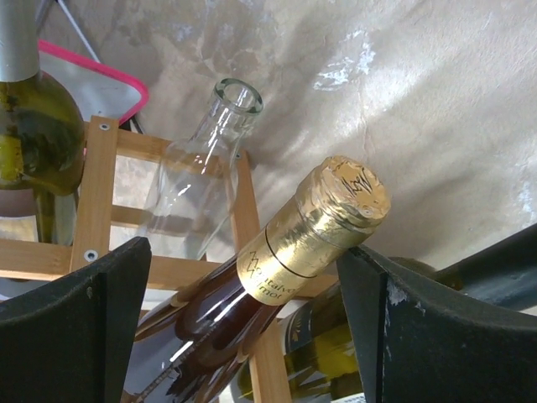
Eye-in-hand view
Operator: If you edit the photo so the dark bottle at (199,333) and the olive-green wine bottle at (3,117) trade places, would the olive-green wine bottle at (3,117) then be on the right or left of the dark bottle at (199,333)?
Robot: right
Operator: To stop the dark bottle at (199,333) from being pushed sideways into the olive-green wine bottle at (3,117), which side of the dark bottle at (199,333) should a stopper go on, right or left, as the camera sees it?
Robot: left
